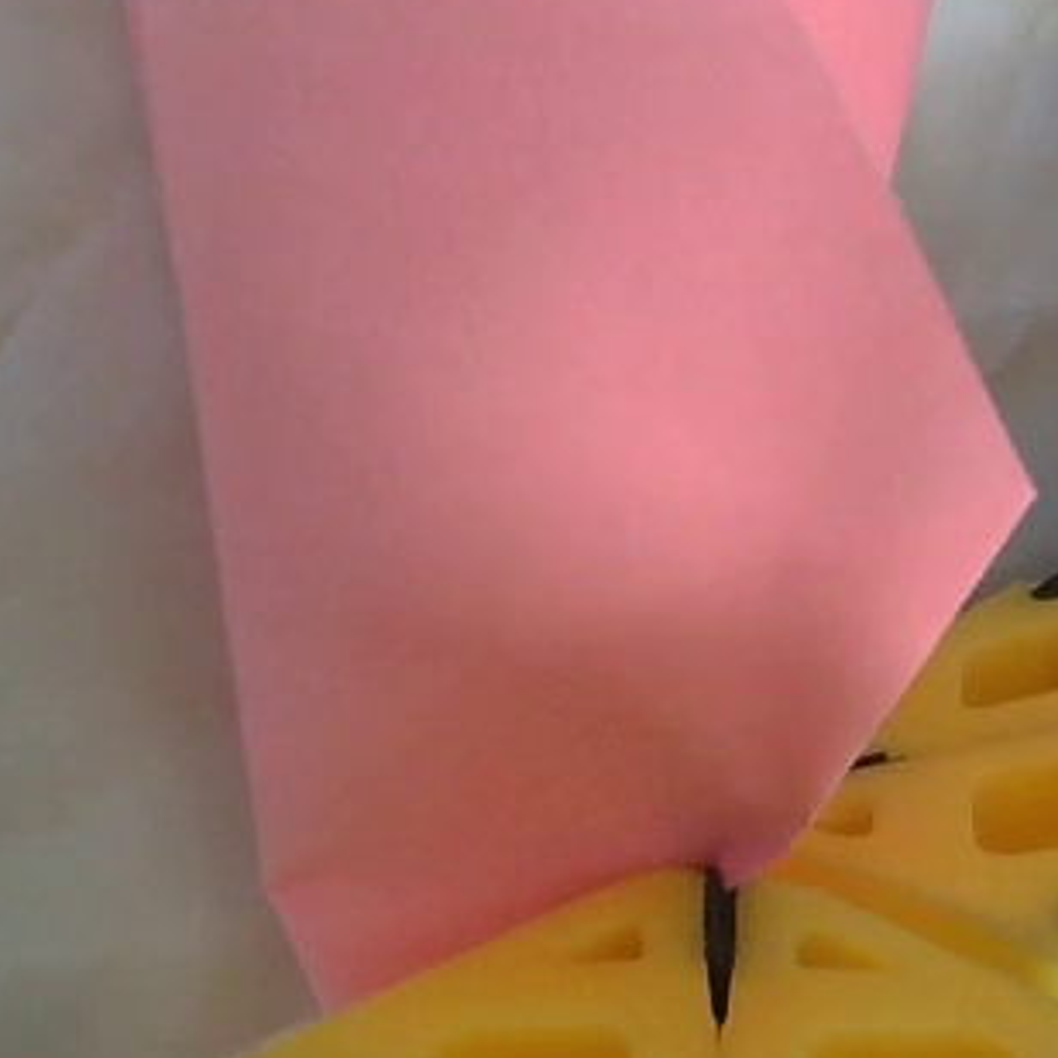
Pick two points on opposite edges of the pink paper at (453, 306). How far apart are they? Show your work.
Actual size ≈ 4.6 cm
Edge pixels: (186, 312), (938, 297)
Size in pixels = √((938 - 186)² + (312 - 297)²) = 752 px
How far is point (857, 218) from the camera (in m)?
0.086
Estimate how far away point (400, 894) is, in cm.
8.5
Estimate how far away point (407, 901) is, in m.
0.085
